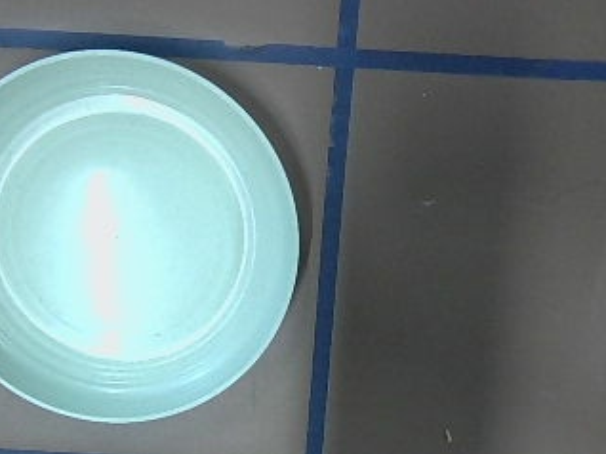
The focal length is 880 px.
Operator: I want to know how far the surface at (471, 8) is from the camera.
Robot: roughly 47.9 cm
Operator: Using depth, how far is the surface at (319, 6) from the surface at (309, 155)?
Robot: roughly 7.8 cm
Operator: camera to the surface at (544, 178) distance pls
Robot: roughly 48.8 cm
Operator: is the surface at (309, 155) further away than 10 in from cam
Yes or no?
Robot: yes
